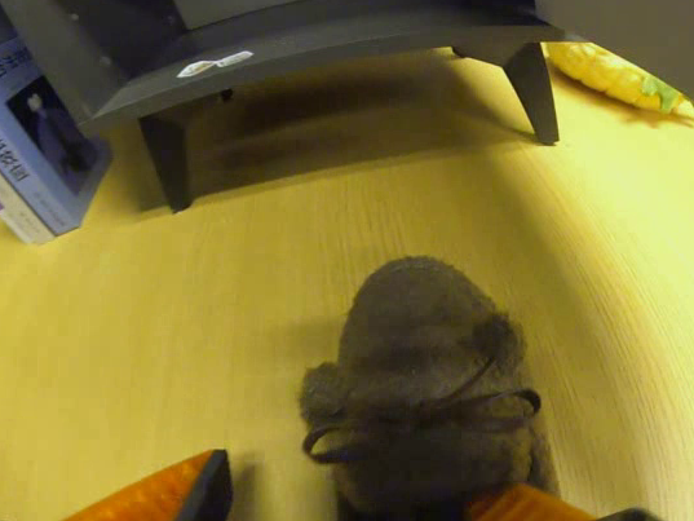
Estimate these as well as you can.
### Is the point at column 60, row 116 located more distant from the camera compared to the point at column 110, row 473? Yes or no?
yes

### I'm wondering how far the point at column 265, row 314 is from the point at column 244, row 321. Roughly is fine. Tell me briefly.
Looks like 13 millimetres.

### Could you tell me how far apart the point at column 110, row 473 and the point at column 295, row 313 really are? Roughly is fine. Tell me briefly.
Best guess: 155 millimetres.

